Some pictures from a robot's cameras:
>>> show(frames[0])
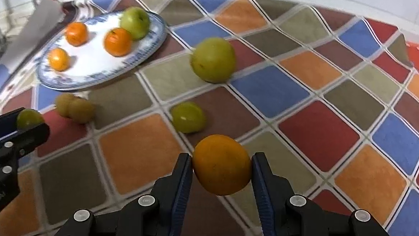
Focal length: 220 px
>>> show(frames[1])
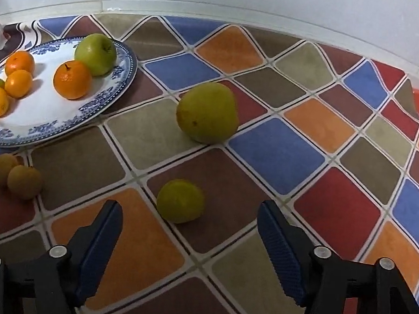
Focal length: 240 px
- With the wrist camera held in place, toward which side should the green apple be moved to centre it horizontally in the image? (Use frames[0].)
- Right.
